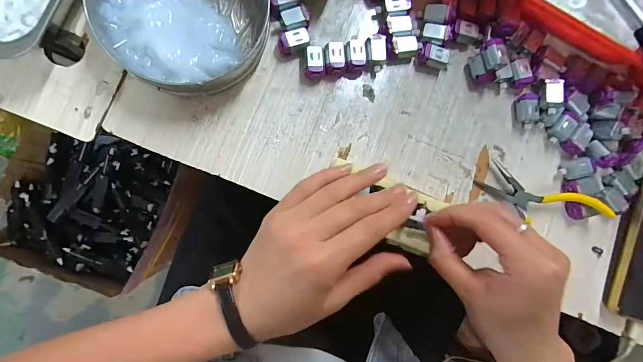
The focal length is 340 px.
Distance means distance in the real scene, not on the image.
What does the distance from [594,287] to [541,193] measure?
108 millimetres

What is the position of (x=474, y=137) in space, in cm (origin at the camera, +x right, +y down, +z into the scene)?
(15.2, -4.4, 33.8)

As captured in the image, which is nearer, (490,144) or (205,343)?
(205,343)

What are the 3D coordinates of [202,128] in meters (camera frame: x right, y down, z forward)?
(-0.107, -0.047, 0.305)

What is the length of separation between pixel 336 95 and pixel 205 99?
0.120m

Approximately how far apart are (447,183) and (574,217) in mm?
134

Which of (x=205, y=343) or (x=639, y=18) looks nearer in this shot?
(x=205, y=343)

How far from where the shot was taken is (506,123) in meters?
0.345

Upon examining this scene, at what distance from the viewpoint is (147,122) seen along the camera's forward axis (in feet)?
0.977

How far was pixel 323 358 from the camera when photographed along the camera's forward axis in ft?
1.154

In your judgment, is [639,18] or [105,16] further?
[639,18]

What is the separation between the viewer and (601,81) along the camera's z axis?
1.122ft

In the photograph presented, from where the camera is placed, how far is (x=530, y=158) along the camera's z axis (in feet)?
1.125

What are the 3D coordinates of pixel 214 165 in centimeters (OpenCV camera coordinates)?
(-9.6, -1.4, 30.3)

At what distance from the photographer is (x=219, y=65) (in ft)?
0.983

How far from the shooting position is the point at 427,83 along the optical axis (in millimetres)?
334

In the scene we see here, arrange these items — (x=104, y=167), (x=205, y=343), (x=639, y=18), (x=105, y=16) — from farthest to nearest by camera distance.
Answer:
(x=104, y=167)
(x=639, y=18)
(x=105, y=16)
(x=205, y=343)

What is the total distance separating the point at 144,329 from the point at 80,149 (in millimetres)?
520

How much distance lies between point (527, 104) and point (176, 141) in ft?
1.098

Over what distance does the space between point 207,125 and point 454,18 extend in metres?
0.252

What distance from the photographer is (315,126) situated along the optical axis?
0.317m

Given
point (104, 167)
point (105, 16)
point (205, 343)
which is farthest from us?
point (104, 167)

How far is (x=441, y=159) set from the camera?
329mm
